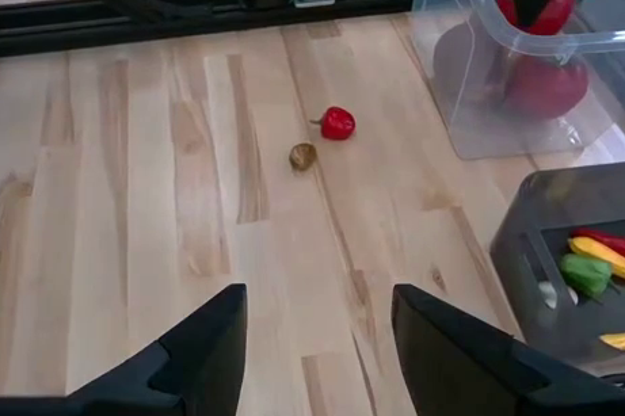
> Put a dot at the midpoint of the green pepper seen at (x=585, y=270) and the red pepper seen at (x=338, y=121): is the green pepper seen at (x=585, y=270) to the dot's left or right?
right
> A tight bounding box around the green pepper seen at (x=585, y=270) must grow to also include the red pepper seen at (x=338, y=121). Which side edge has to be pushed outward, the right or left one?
left
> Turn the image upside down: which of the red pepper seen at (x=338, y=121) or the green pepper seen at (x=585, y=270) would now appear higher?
the green pepper
